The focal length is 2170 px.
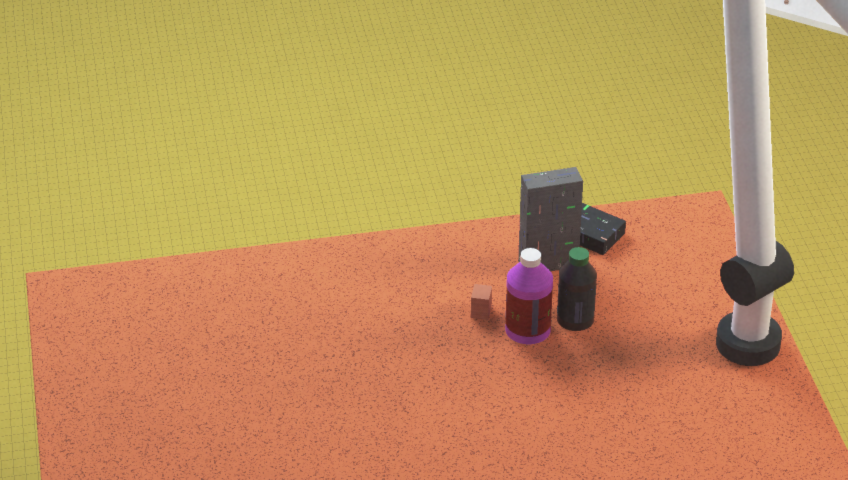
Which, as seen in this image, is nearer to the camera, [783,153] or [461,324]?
[461,324]

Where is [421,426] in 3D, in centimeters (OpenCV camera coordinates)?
(-0.4, 27.1, 315.9)

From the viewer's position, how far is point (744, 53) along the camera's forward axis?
2993mm

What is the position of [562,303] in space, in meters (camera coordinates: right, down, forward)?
(0.210, 0.096, 3.301)

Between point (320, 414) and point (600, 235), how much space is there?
0.58 meters

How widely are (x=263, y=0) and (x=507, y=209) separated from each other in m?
0.99

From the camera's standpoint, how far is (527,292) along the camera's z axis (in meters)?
3.23

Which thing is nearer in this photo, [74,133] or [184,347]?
[184,347]

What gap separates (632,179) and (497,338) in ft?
4.74

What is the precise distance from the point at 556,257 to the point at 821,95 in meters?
1.70

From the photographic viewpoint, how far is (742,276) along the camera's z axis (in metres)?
3.17

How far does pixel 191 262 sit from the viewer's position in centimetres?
345.1

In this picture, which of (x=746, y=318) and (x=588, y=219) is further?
(x=588, y=219)

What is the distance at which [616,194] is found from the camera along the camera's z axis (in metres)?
4.64

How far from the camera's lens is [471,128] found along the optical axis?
15.847 ft

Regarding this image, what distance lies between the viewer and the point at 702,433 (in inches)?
123.90

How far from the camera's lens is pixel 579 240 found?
3406 millimetres
